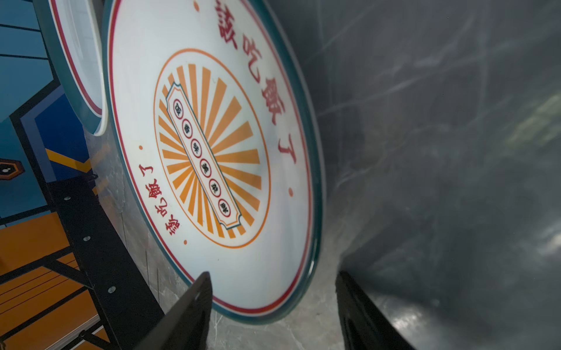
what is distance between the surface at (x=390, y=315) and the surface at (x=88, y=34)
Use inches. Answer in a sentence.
Measured point to point, the surface at (x=390, y=315) and the surface at (x=88, y=34) are 13.4 inches apart.
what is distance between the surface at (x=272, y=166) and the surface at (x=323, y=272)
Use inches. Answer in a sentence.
Measured point to point, the surface at (x=272, y=166) and the surface at (x=323, y=272) are 2.4 inches apart.
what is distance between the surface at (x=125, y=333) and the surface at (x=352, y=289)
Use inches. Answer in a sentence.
Measured point to point, the surface at (x=125, y=333) and the surface at (x=352, y=289) are 11.9 inches apart.
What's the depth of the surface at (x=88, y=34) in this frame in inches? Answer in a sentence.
In this image, the depth of the surface at (x=88, y=34) is roughly 8.2 inches.
